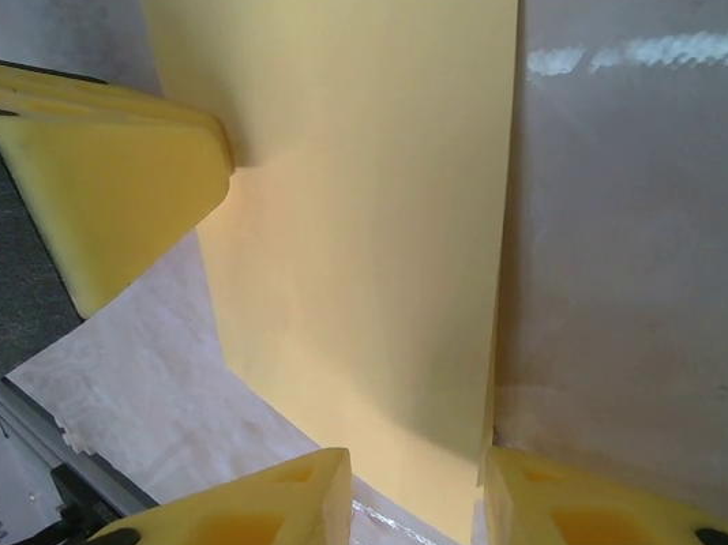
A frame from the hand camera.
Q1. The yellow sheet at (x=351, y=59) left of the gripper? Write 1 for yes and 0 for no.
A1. 1

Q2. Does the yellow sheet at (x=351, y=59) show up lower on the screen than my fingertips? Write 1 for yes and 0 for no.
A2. 0

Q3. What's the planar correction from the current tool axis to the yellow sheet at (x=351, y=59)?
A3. left: 1 centimetre, up: 7 centimetres

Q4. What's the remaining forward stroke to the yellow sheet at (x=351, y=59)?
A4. 3 centimetres

